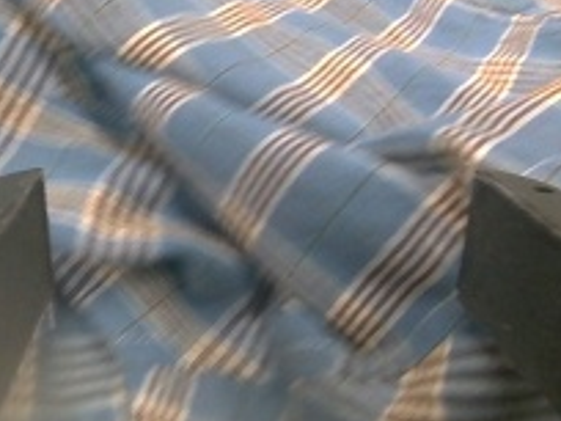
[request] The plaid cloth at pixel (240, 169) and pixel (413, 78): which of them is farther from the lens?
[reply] pixel (413, 78)
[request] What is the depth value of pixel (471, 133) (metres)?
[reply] 0.121 metres
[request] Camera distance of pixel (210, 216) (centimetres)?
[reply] 14.0 centimetres
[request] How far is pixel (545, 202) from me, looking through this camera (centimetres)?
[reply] 8.7 centimetres
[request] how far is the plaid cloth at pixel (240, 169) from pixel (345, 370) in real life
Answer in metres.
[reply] 0.046 metres
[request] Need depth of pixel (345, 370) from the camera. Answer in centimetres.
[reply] 12.4 centimetres
